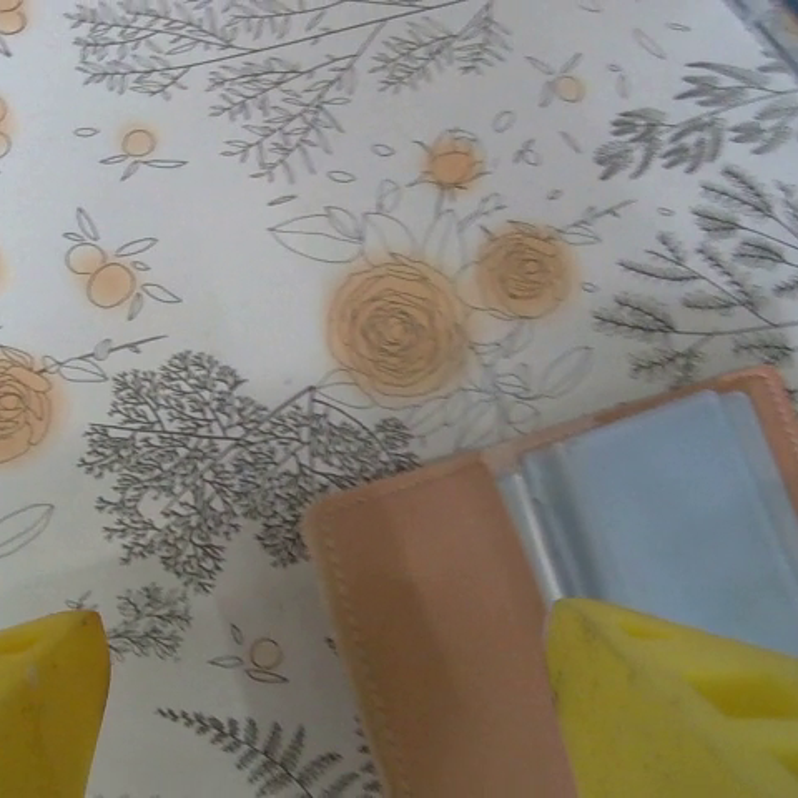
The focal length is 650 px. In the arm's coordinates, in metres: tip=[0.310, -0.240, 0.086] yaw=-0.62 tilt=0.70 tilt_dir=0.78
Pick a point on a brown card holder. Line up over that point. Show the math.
Brown card holder: at (436, 605)
Where the gripper would land: (285, 604)
Offset right in the picture ≈ 0.039 m
Offset up in the picture ≈ -0.001 m
Picture right, in the arm's axes = (cos(yaw), sin(yaw)) = (cos(-0.62), sin(-0.62)) = (0.814, -0.581)
Picture up, in the arm's axes = (-sin(yaw), cos(yaw)) = (0.581, 0.814)
Move = offset right * picture right + offset up * picture up = 0.039 * (0.814, -0.581) + (-0.001) * (0.581, 0.814) = (0.031, -0.023) m
Goal = tip + move = (0.310, -0.240) + (0.031, -0.023) = (0.341, -0.263) m
Length of the move = sqrt(0.031^2 + (-0.023)^2) = 0.039 m
Lined up before the move (within 0.02 m)? 0.039 >= 0.02, so no
